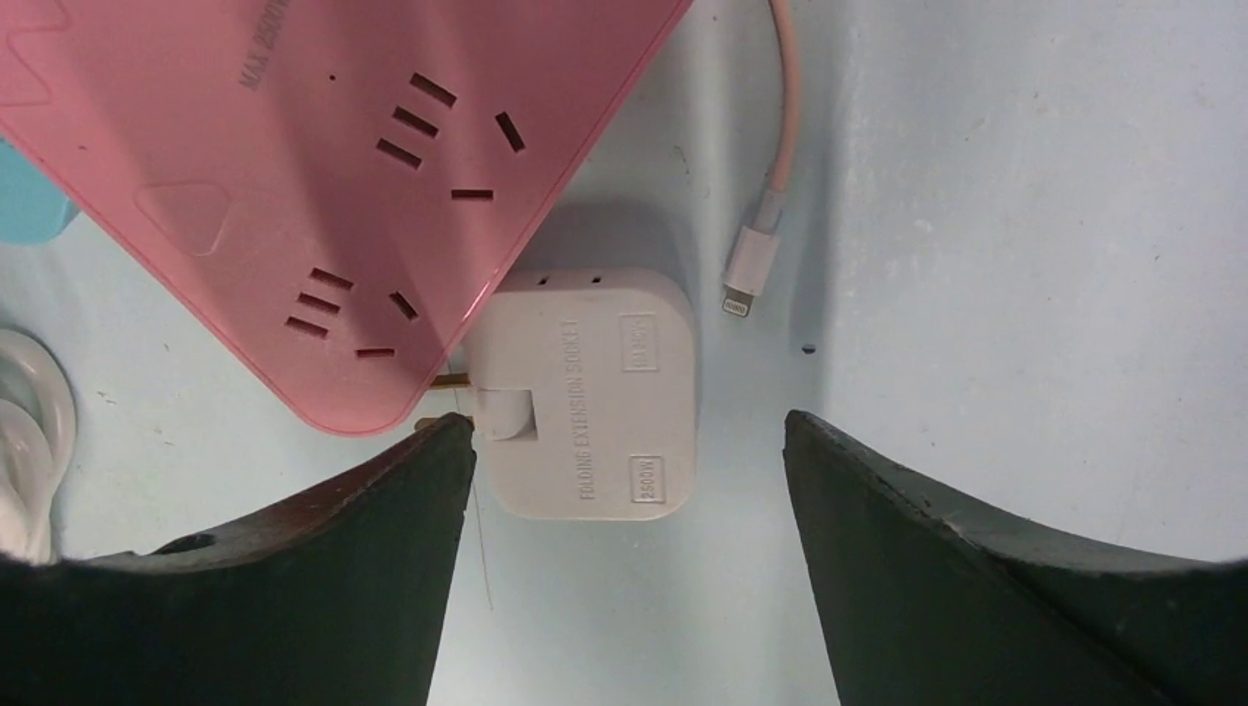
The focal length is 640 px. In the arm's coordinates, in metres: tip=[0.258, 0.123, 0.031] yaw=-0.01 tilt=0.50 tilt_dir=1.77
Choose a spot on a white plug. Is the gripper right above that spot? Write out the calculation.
White plug: pixel (579, 344)
Going straight down, the gripper lands at: (627, 423)
Gap right in the picture ≈ -0.010 m
Gap up in the picture ≈ 0.020 m
Picture right, in the arm's axes = (cos(yaw), sin(yaw)) = (cos(-0.01), sin(-0.01)) = (1.000, -0.010)
Picture up, in the arm's axes = (-sin(yaw), cos(yaw)) = (0.010, 1.000)
Move = gap right × picture right + gap up × picture up = -0.010 × (1.000, -0.010) + 0.020 × (0.010, 1.000) = (-0.010, 0.020) m
New position = tip + move = (0.258, 0.123) + (-0.010, 0.020) = (0.248, 0.143) m
Length of the move = √((-0.010)² + 0.020²) = 0.022 m
Lined up (within 0.02 m)? 0.022 ≥ 0.02, so no
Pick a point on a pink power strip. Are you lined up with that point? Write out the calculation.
Pink power strip: pixel (318, 150)
Going straight down, the gripper lands at: (627, 423)
Gap right in the picture ≈ -0.051 m
Gap up in the picture ≈ 0.063 m
Picture right, in the arm's axes = (cos(yaw), sin(yaw)) = (cos(-0.01), sin(-0.01)) = (1.000, -0.010)
Picture up, in the arm's axes = (-sin(yaw), cos(yaw)) = (0.010, 1.000)
Move = gap right × picture right + gap up × picture up = -0.051 × (1.000, -0.010) + 0.063 × (0.010, 1.000) = (-0.050, 0.064) m
New position = tip + move = (0.258, 0.123) + (-0.050, 0.064) = (0.208, 0.187) m
Length of the move = √((-0.050)² + 0.064²) = 0.081 m
Lined up (within 0.02 m)? 0.081 ≥ 0.02, so no
